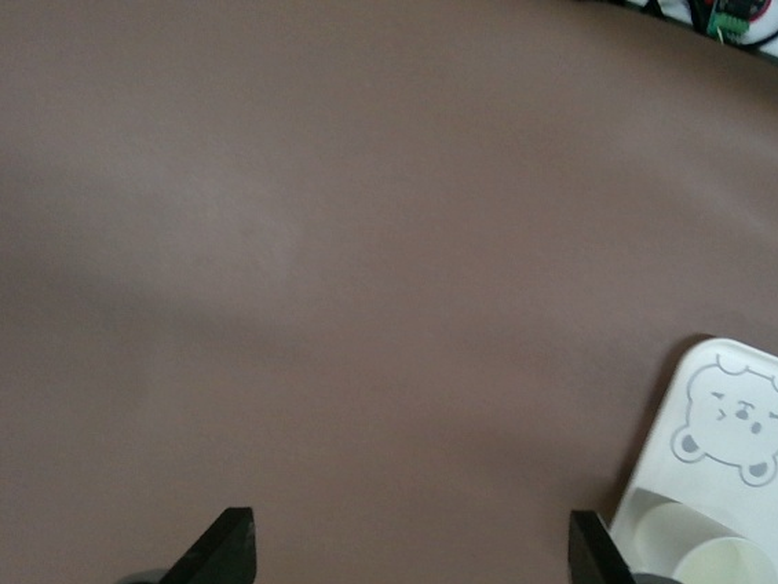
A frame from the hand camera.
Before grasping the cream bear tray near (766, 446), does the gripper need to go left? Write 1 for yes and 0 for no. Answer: 0
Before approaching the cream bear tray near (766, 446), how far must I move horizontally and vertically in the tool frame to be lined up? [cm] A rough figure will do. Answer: 27 cm to the right and 5 cm down.
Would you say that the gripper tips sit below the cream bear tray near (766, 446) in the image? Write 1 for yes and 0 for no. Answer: 1.
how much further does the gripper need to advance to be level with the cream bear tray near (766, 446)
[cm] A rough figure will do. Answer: Approximately 26 cm.
